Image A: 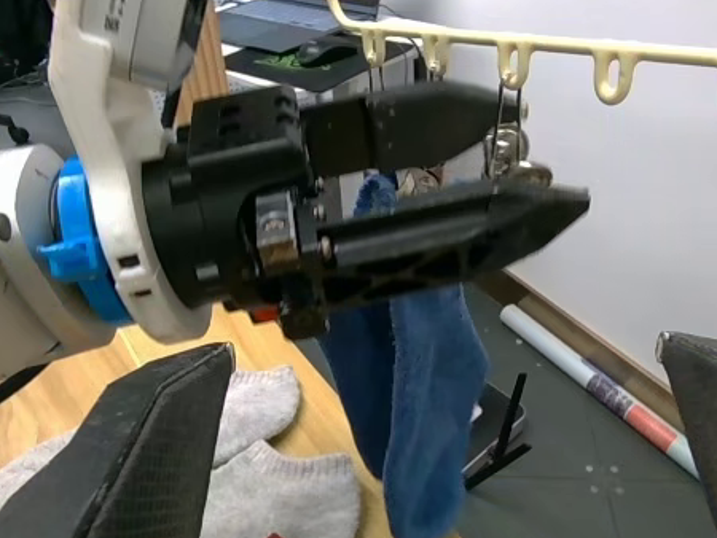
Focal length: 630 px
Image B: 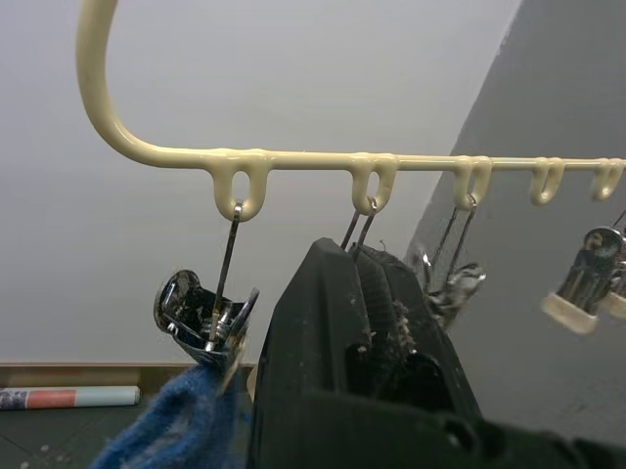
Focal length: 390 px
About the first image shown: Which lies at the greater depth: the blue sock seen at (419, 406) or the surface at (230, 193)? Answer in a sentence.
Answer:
The blue sock seen at (419, 406) is further away.
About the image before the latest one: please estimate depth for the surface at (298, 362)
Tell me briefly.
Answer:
Estimated at 418 millimeters.
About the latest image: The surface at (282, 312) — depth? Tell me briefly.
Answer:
About 77 millimeters from the camera.
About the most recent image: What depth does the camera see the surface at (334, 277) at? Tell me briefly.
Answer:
Roughly 76 millimeters from the viewpoint.
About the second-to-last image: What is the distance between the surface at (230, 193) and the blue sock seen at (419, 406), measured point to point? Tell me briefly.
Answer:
About 128 millimeters, straight-line.
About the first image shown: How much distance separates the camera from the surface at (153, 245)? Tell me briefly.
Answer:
156 millimeters or so.
